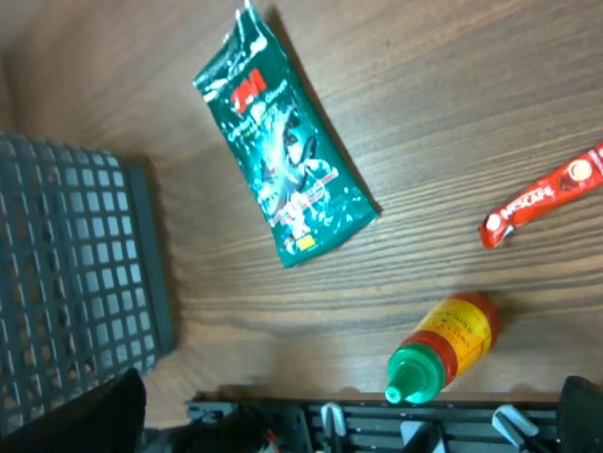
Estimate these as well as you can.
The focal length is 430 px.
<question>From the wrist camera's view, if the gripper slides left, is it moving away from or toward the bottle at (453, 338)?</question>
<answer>Away from</answer>
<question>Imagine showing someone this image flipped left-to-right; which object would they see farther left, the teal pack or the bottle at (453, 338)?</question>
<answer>The bottle</answer>
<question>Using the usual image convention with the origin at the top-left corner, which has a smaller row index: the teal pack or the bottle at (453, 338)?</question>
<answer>The teal pack</answer>
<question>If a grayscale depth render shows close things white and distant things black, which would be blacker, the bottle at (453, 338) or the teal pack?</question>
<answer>The teal pack</answer>
